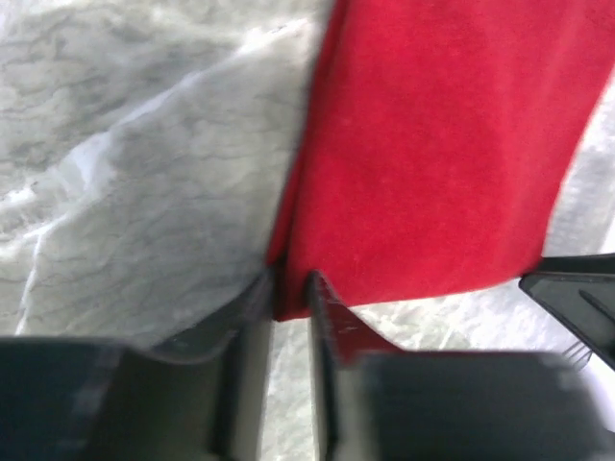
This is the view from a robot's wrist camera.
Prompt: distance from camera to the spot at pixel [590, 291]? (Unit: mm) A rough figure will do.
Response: 242

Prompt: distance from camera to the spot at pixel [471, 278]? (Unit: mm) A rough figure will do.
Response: 234

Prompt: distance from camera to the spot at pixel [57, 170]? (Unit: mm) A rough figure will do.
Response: 99

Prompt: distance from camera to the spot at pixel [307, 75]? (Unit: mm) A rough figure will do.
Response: 134

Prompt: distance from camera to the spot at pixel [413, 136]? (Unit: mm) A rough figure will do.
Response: 165

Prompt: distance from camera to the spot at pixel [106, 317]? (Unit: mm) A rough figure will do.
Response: 120

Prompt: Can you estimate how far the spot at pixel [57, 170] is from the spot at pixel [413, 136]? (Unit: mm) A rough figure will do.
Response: 134

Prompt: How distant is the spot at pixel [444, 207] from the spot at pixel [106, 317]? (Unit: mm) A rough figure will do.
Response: 159

